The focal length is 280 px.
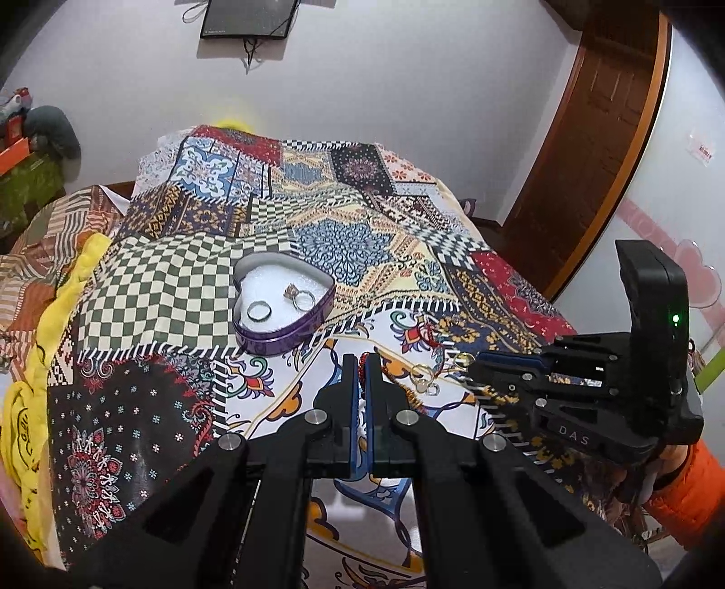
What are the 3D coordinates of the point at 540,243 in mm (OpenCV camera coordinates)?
(1293, -358, 1718)

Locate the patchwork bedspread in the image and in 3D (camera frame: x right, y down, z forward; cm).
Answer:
(190, 290), at (-18.0, -0.1, 25.0)

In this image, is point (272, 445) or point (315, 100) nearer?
point (272, 445)

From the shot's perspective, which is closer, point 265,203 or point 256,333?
point 256,333

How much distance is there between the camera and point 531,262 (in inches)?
70.77

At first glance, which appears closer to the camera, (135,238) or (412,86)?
(135,238)

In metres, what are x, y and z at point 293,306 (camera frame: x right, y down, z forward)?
(-0.062, 0.013, 0.244)

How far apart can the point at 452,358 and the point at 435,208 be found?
516 mm

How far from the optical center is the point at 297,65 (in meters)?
0.95

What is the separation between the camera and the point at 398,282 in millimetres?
288

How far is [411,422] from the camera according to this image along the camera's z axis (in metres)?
0.08

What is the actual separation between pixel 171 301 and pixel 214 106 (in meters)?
1.26

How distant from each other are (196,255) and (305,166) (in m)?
0.48

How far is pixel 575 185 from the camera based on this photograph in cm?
138.4

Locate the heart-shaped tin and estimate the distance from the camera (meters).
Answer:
[289,335], 0.226 meters

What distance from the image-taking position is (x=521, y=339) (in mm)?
263

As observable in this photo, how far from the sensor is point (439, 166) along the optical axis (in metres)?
1.64

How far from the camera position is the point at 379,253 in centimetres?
33.9

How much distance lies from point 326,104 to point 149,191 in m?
1.11
